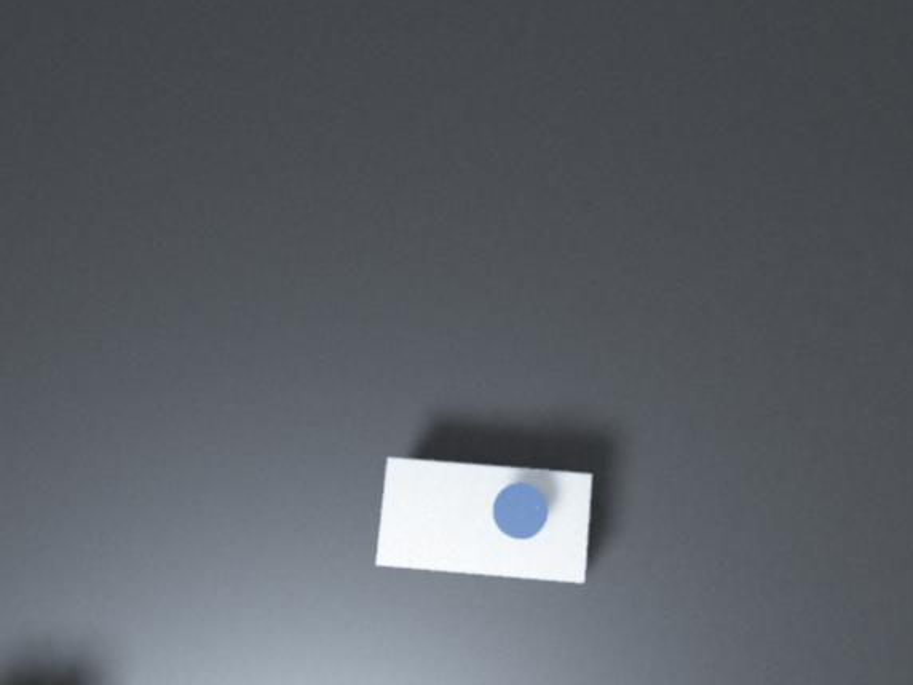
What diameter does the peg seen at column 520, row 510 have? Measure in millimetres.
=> Around 20 mm
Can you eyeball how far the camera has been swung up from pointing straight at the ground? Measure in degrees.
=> Around 12°
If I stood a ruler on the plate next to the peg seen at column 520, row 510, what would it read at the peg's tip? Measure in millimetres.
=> Around 18 mm
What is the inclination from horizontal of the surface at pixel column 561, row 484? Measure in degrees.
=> Around 0°
